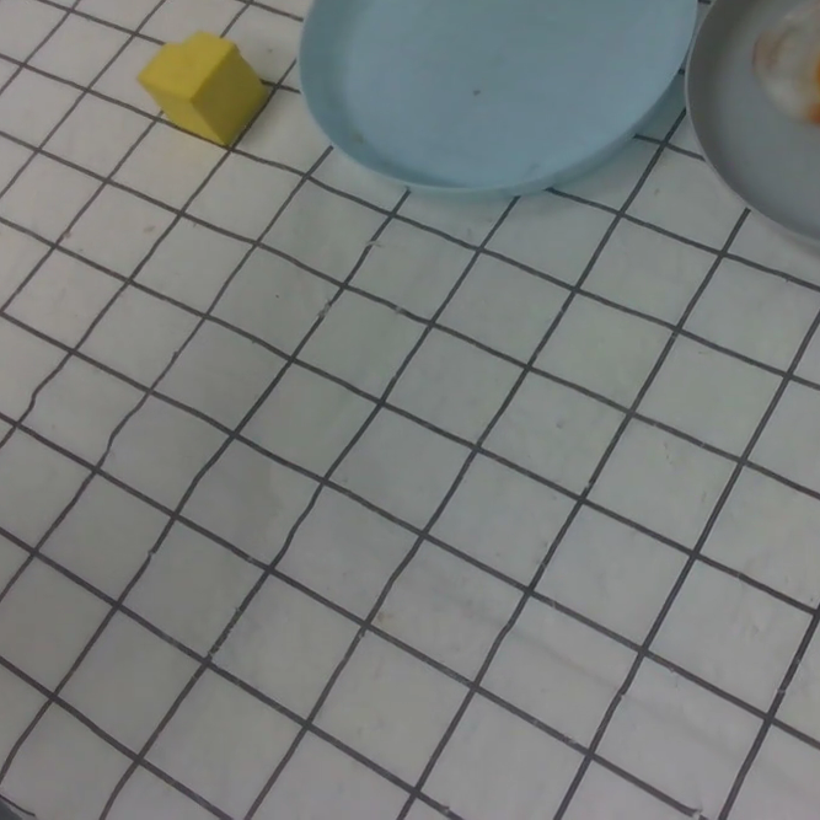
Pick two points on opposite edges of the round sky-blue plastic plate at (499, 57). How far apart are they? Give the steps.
True span ≈ 18.3 cm
Edge pixels: (298, 67), (684, 67)
Span in the image = 684 − 298 = 386 px
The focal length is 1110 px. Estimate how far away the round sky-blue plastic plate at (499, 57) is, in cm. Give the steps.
Depth = focal length × true span ÷ span in the image = 1110 × 18.3 ÷ 386 = 52.6 cm
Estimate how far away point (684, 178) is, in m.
0.479
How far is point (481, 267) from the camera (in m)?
0.479
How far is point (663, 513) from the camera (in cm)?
41.5
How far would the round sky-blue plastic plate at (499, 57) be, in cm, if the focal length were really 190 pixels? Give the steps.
Depth = focal length × true span ÷ span in the image = 190 × 18.3 ÷ 386 = 9.0 cm
